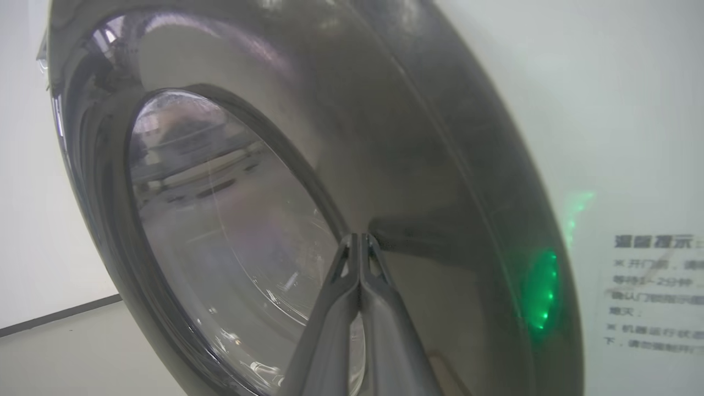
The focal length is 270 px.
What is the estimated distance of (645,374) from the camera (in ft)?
0.34
